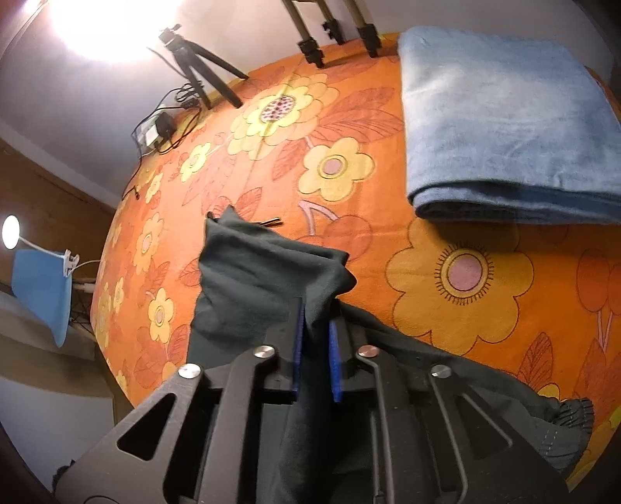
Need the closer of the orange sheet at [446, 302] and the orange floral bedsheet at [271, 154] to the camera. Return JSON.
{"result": "orange sheet"}
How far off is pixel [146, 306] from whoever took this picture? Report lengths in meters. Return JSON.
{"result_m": 0.27}
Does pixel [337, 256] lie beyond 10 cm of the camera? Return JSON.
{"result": true}
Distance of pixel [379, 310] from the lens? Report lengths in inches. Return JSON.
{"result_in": 6}
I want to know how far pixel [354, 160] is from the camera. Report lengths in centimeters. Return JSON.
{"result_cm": 20}
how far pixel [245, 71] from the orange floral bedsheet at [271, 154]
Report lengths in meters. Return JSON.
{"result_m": 0.31}
